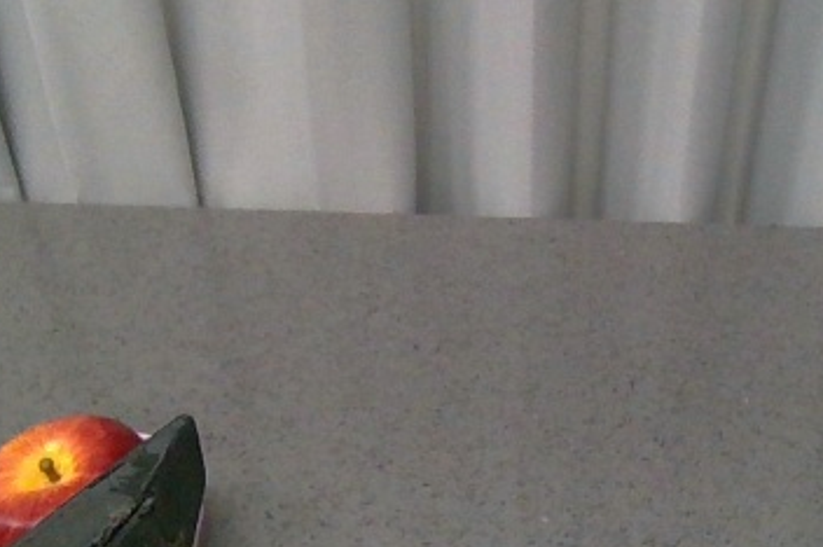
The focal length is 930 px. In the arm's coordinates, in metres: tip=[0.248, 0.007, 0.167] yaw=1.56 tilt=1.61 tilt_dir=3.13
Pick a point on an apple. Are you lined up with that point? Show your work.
Apple: at (38, 471)
Spot straight below the gripper: below the picture
Gap right in the picture ~ -0.189 m
Gap up in the picture ~ 0.201 m
Picture right, in the arm's axes = (cos(yaw), sin(yaw)) = (cos(1.56), sin(1.56)) = (0.011, 1.000)
Picture up, in the arm's axes = (-sin(yaw), cos(yaw)) = (-1.000, 0.011)
Move = gap right * picture right + gap up * picture up = -0.189 * (0.011, 1.000) + 0.201 * (-1.000, 0.011) = (-0.203, -0.187) m
Goal = tip + move = (0.248, 0.007) + (-0.203, -0.187) = (0.045, -0.180) m
Length of the move = sqrt((-0.203)**2 + (-0.187)**2) = 0.276 m
Lined up (within 0.02 m)? 0.276 >= 0.02, so no
